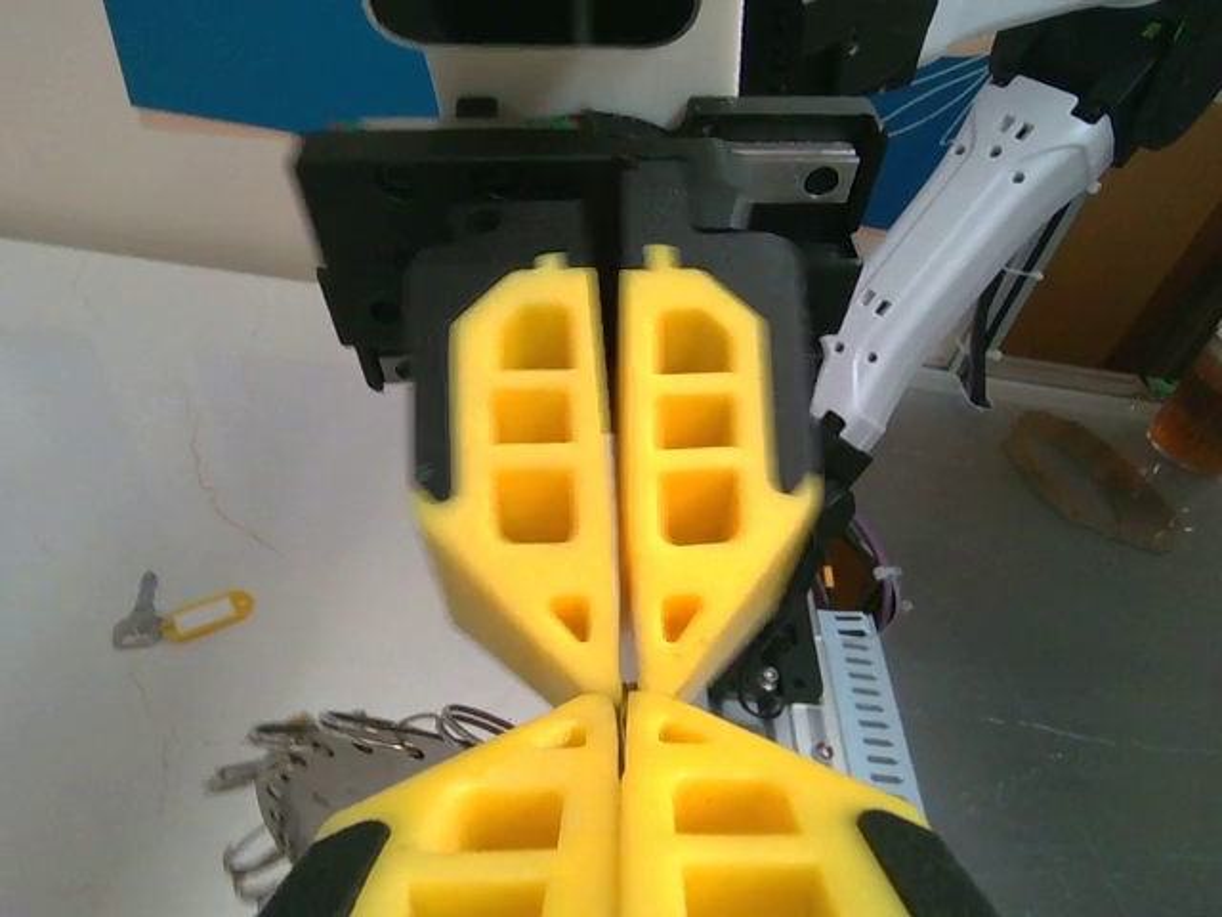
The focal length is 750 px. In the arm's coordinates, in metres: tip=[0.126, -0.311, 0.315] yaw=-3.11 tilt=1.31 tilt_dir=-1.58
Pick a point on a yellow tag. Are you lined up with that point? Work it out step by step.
Yellow tag: pixel (197, 619)
Where the gripper would land if lowered straight down: (624, 737)
Error right in the picture ~ -0.206 m
Error up in the picture ~ 0.216 m
Picture right, in the arm's axes = (cos(yaw), sin(yaw)) = (cos(-3.11), sin(-3.11)) = (-1.000, -0.032)
Picture up, in the arm's axes = (-sin(yaw), cos(yaw)) = (0.032, -1.000)
Move = error right * picture right + error up * picture up = -0.206 * (-1.000, -0.032) + 0.216 * (0.032, -1.000) = (0.213, -0.209) m
New position = tip + move = (0.126, -0.311) + (0.213, -0.209) = (0.339, -0.520) m
Length of the move = sqrt(0.213**2 + (-0.209)**2) = 0.298 m
Lined up (within 0.02 m)? 0.298 >= 0.02, so no
